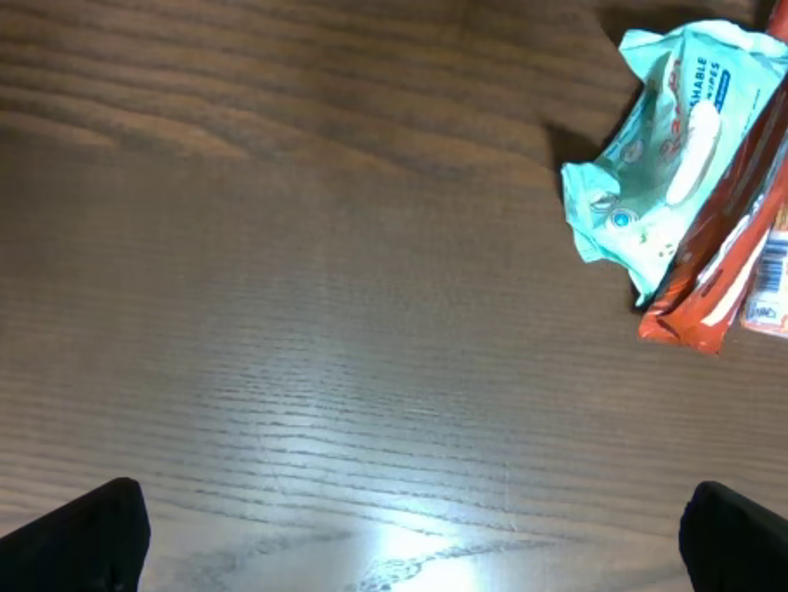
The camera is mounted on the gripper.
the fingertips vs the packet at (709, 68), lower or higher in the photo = lower
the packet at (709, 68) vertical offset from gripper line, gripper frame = up: 0.062 m
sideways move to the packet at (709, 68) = right: 0.121 m
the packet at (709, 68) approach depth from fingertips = 0.177 m
